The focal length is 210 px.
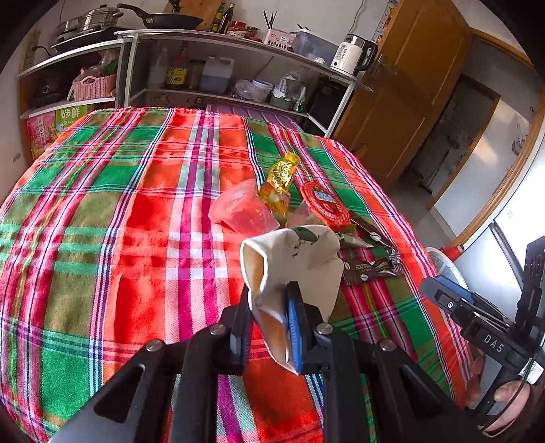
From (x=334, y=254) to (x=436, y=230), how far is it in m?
2.451

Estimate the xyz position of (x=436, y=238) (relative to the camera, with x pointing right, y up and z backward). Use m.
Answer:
(1.710, -0.039, -1.647)

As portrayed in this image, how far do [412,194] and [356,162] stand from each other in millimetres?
2424

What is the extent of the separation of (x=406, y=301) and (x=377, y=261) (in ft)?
0.189

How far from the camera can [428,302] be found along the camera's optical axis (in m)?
0.194

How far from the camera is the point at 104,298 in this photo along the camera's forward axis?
3.87 inches

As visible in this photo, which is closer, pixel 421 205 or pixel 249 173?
pixel 249 173

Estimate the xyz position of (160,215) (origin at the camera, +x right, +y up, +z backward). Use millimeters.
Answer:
(-89, 16, -154)

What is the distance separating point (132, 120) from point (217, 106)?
0.877 m

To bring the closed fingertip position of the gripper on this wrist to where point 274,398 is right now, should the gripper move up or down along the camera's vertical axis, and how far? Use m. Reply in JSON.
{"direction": "down", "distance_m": 0.061}

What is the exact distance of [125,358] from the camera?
8.2 cm

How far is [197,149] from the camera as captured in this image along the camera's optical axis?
0.238 metres

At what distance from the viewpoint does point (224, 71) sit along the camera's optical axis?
0.838 m

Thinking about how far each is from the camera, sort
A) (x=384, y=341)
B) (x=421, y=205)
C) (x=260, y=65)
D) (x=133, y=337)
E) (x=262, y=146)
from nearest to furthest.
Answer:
1. (x=384, y=341)
2. (x=133, y=337)
3. (x=262, y=146)
4. (x=260, y=65)
5. (x=421, y=205)

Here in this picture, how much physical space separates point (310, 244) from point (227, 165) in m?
0.156

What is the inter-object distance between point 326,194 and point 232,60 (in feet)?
3.699

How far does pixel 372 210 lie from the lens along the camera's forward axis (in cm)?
28.6

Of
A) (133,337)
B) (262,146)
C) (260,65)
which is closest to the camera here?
(133,337)

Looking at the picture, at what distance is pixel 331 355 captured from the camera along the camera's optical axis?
6.2cm

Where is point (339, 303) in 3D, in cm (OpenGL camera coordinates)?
(5.7, -5.6, -15.7)

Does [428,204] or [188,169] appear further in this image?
[428,204]

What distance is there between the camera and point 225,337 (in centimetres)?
7.4

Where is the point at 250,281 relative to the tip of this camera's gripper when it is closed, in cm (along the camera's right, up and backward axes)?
(-0.9, 1.2, 2.9)

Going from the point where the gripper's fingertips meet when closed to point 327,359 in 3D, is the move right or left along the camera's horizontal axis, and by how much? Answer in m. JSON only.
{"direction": "right", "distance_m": 0.021}

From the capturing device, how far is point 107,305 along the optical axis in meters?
0.097

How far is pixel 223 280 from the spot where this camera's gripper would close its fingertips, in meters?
0.031
